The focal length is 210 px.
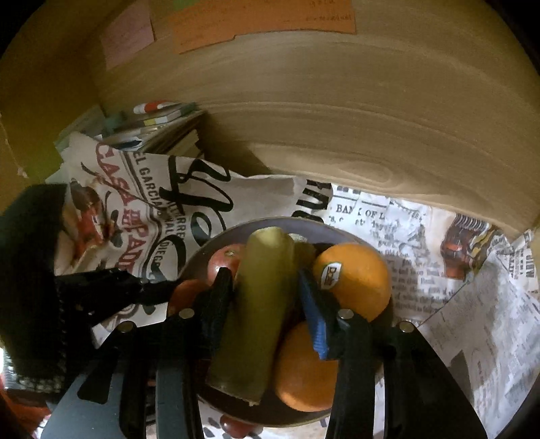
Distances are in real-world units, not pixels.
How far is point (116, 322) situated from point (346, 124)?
1.070 feet

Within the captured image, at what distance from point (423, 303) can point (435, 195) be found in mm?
122

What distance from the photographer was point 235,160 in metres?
0.28

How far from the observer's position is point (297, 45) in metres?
0.14

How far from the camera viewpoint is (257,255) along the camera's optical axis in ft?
0.42

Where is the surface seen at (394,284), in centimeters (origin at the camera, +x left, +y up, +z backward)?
(-13.2, -6.1, -17.5)

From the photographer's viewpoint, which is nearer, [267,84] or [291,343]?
[291,343]

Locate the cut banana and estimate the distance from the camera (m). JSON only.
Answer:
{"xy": [256, 310], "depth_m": 0.106}

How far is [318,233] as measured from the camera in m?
0.20

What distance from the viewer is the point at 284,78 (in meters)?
0.17

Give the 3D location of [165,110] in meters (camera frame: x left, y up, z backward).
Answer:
(0.128, 0.148, -0.221)

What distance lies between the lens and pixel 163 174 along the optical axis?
0.19 metres

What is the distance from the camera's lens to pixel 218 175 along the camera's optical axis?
7.90 inches

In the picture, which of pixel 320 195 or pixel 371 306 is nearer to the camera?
pixel 371 306

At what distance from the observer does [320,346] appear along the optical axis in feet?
0.23

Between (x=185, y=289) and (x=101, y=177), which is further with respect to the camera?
(x=101, y=177)

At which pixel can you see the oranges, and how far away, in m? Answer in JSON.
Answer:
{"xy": [354, 280], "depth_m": 0.122}

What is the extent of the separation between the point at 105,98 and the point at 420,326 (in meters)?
0.58

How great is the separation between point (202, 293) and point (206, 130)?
0.757ft
